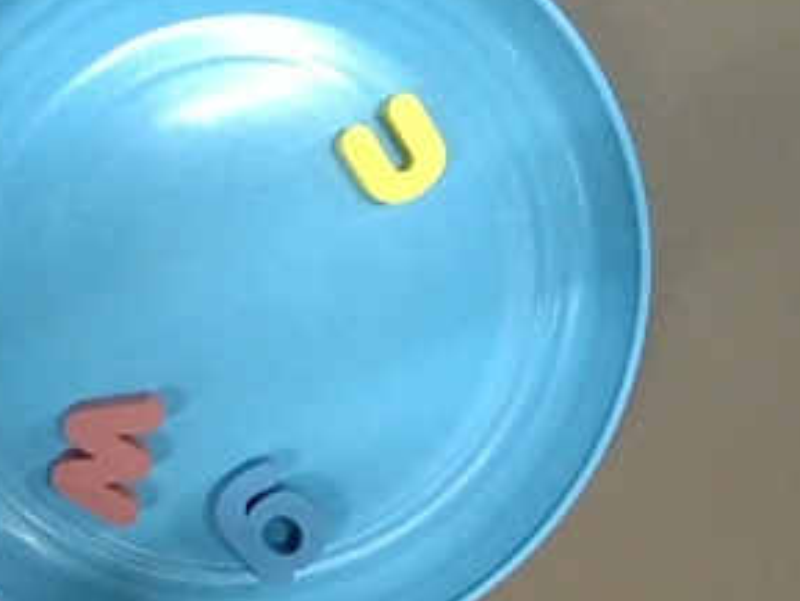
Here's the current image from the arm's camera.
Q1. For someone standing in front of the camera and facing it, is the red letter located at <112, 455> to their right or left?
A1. right

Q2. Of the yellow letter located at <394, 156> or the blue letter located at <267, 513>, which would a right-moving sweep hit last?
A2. the yellow letter

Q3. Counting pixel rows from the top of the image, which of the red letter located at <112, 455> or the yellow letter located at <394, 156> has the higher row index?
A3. the red letter

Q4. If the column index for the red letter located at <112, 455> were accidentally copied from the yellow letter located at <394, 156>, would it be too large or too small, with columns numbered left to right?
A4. too large

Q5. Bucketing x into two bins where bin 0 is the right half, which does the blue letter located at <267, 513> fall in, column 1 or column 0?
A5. column 1

